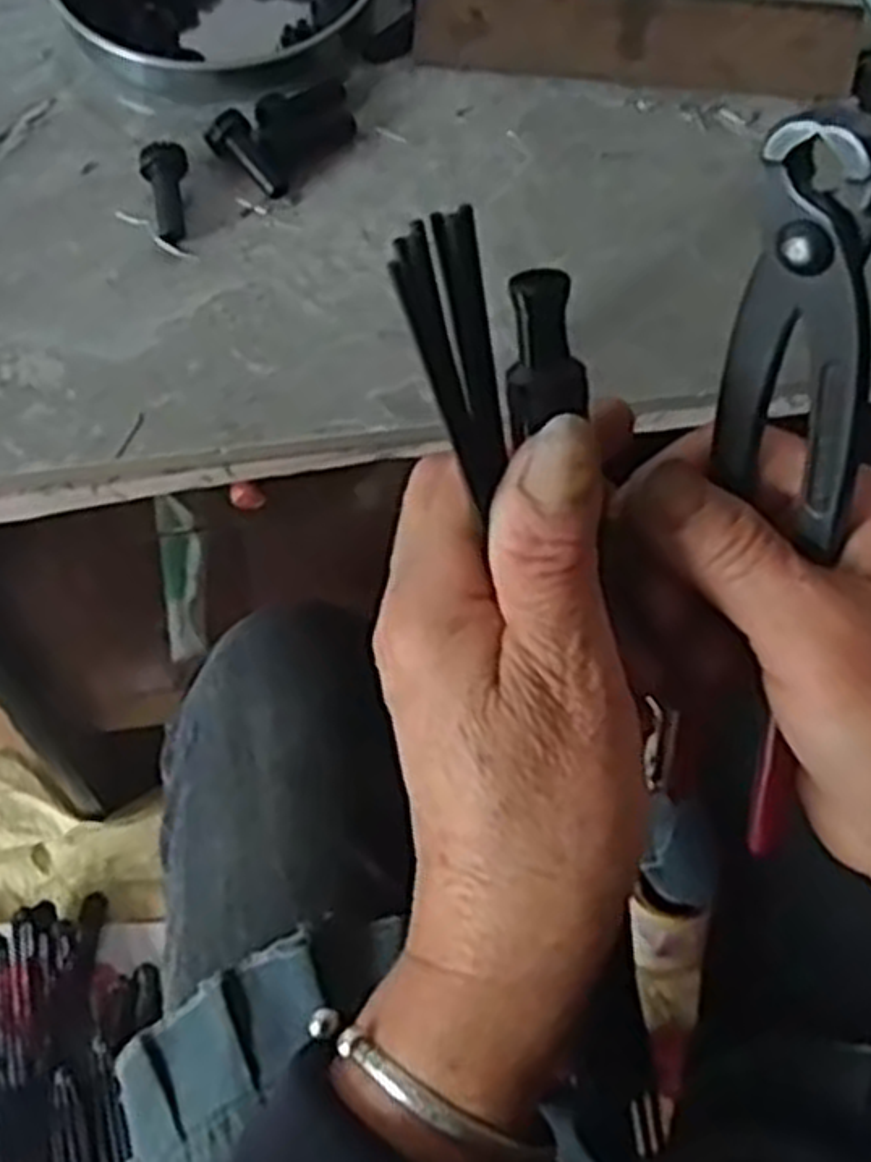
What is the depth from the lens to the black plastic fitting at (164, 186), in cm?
43.3
